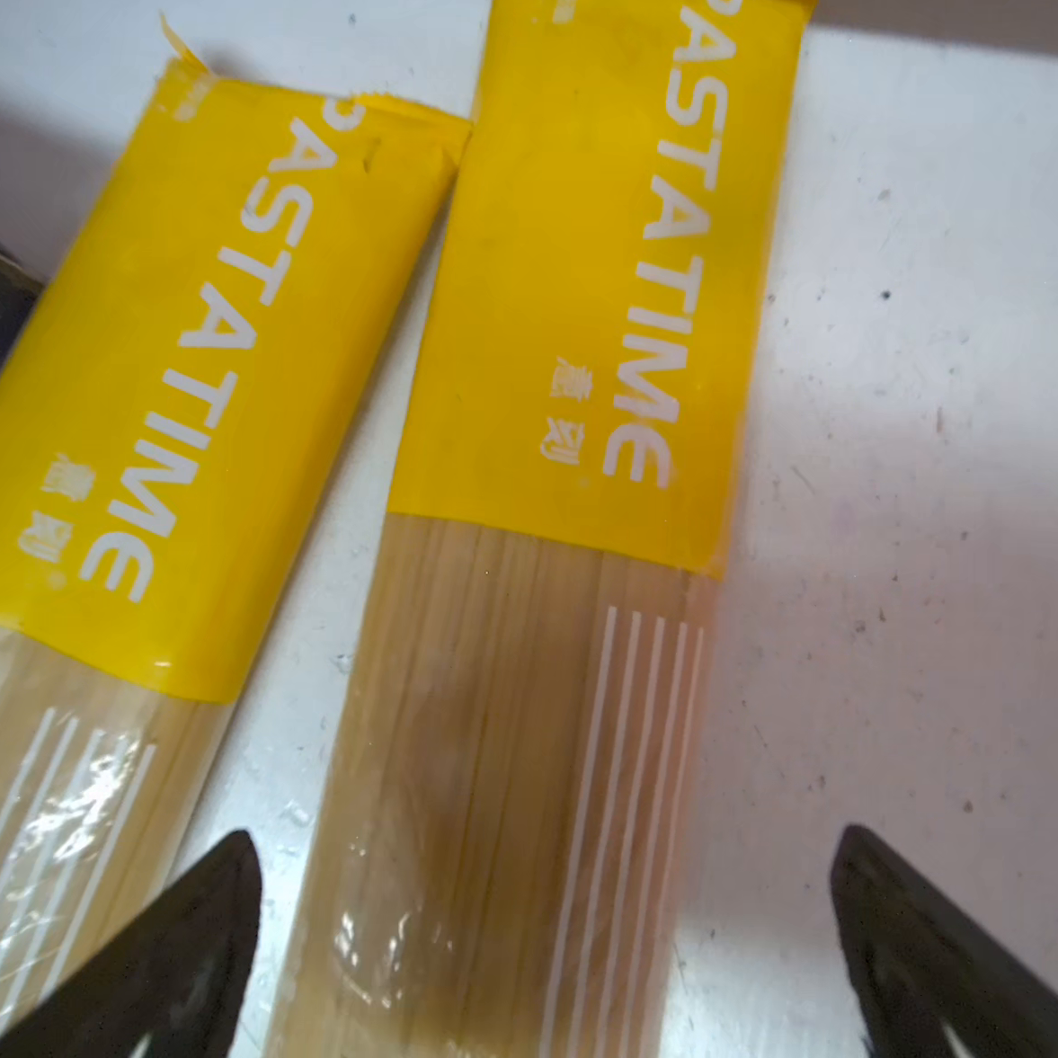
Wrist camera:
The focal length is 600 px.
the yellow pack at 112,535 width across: 7.7 centimeters
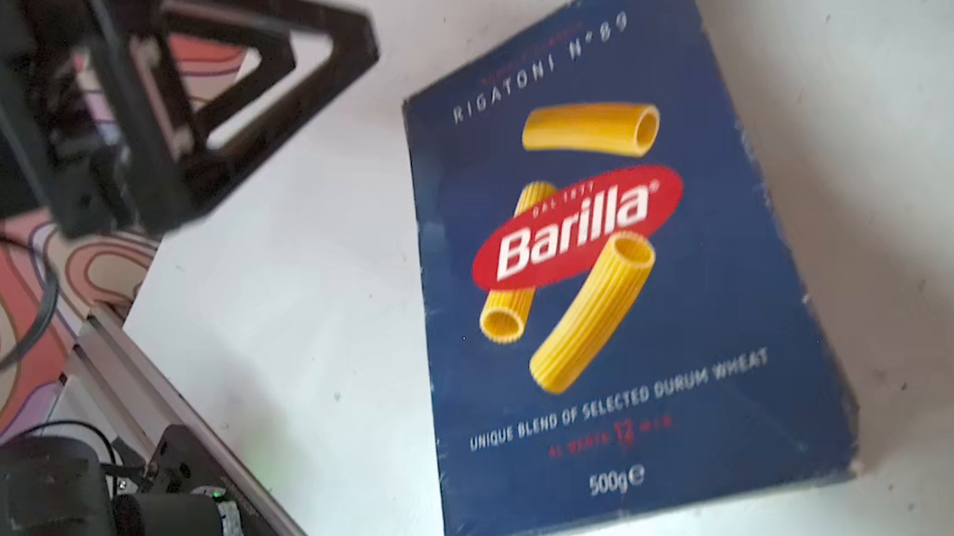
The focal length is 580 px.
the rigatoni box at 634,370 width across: 13.9 centimeters
